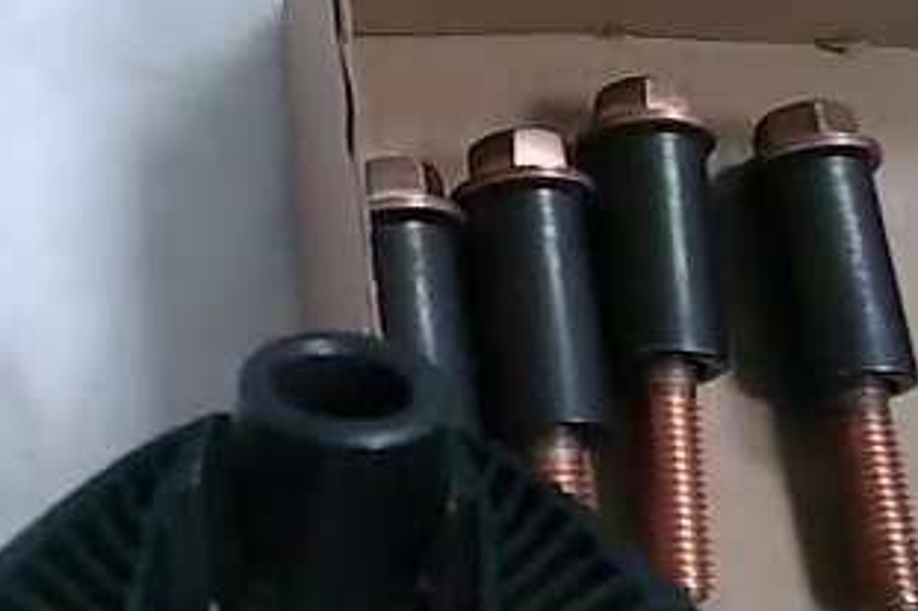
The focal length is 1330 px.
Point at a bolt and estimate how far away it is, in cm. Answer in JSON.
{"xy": [816, 160], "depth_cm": 20.5}
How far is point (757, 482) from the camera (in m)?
0.199
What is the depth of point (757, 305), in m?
0.211
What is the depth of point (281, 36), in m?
0.210
